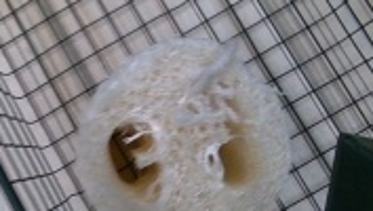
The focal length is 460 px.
the spot at 192,91 vs the spot at 91,45 nearer: The spot at 192,91
depth reading for the spot at 28,197: 0.206 meters
depth of the spot at 129,108: 0.132 meters
distance the loofah near 182,144 to the spot at 55,190: 0.099 meters
estimated depth of the loofah near 182,144: 0.135 meters
point-to-point distance the spot at 129,108–the spot at 91,45: 0.093 meters
